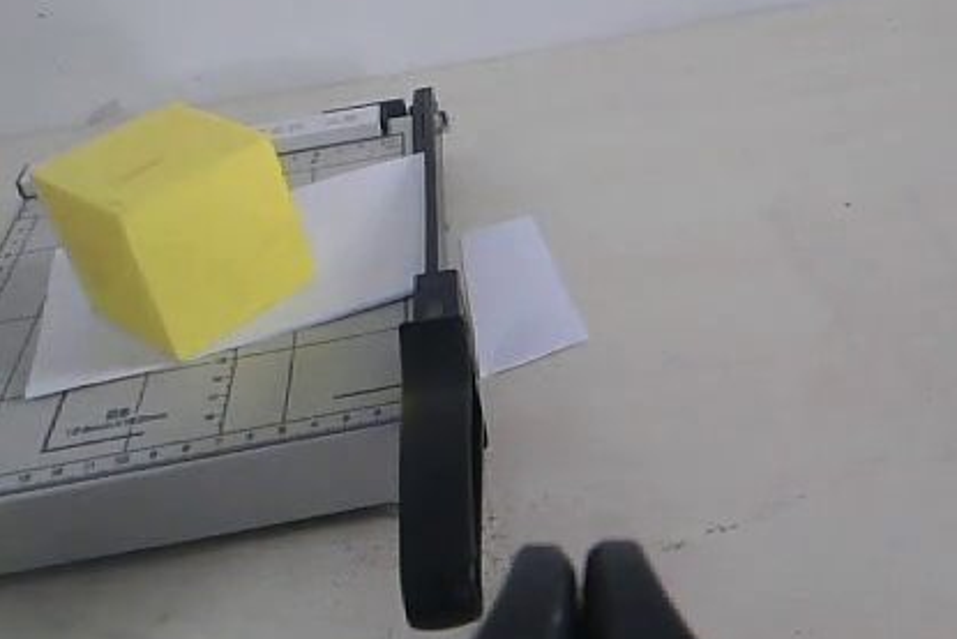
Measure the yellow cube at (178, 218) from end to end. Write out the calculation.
Physical size: about 8.3 cm
Edge pixels: (131, 123), (234, 329)
Size in pixels = sqrt((234 - 131)^2 + (329 - 123)^2) = 230 px
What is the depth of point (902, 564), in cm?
32.8
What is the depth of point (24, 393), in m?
0.390
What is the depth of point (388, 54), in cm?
65.7
